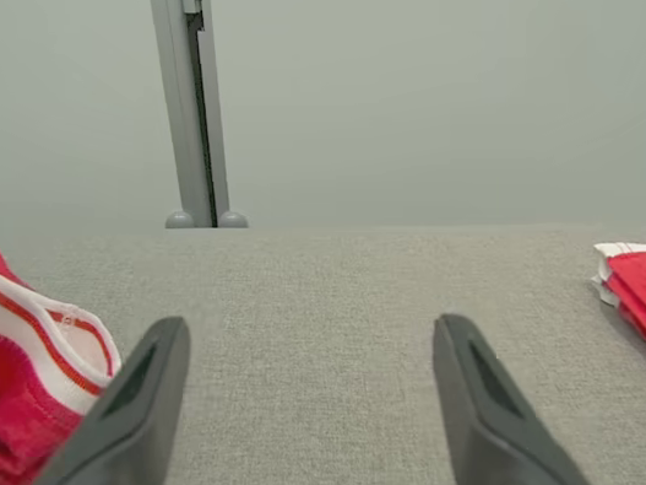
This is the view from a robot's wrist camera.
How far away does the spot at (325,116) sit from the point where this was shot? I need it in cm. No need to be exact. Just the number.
79
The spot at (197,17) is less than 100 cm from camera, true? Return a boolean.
true
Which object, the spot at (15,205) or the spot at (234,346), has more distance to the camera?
spot at (15,205)
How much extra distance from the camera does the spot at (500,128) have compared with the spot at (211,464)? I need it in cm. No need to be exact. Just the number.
55
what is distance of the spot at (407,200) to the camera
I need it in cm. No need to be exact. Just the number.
84
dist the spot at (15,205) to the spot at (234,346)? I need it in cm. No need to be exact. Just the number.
65
